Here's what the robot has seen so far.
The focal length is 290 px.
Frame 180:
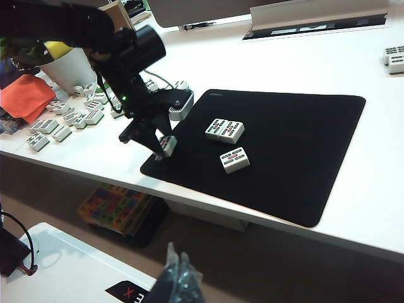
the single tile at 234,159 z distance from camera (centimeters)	49.4
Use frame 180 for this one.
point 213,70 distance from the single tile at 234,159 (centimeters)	39.1
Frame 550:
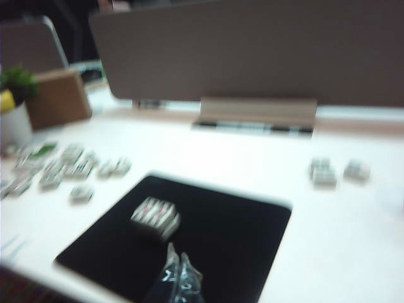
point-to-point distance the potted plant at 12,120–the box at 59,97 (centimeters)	17.9
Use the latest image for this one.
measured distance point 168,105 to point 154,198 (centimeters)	56.9
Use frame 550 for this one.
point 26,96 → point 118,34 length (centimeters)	39.1
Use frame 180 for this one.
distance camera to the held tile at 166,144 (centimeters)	57.3
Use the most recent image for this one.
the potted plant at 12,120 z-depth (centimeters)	93.0
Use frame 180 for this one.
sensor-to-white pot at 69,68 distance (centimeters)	98.1
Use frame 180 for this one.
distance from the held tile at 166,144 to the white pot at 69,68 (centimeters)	62.2
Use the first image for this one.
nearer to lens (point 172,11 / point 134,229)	point 172,11
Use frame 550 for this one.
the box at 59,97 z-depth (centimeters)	104.8
